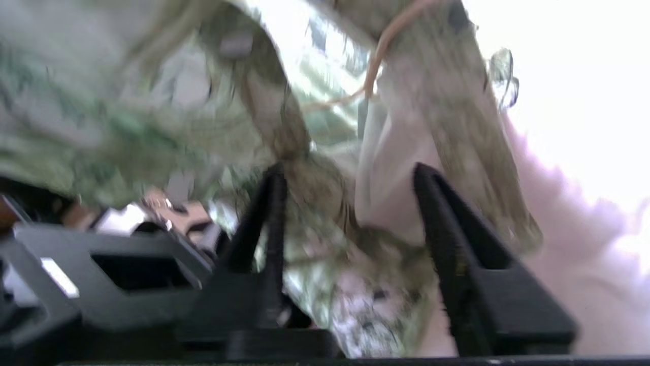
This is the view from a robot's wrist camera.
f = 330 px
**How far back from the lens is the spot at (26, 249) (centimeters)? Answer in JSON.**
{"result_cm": 27.3}

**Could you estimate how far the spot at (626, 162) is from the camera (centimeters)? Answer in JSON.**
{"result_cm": 31.1}

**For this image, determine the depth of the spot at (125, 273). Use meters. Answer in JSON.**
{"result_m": 0.366}

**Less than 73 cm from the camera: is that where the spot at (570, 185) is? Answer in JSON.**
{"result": true}

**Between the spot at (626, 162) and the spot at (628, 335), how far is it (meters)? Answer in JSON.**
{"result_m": 0.167}

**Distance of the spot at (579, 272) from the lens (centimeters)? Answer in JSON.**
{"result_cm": 32.7}

